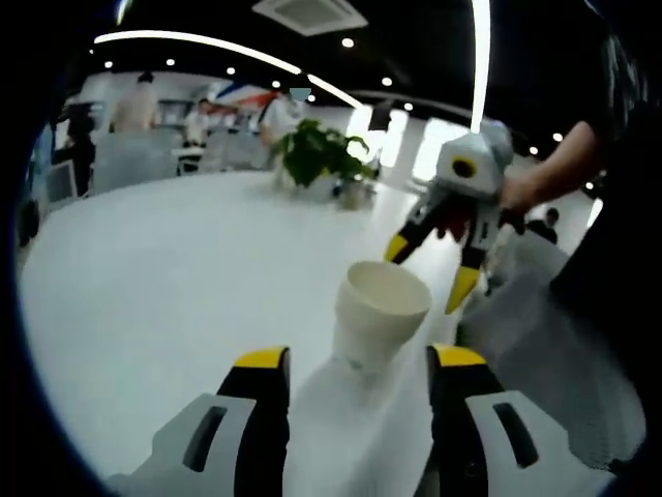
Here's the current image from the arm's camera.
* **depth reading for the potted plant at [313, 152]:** 67.7 cm
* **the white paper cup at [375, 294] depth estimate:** 19.6 cm
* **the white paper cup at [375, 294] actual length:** 9.6 cm
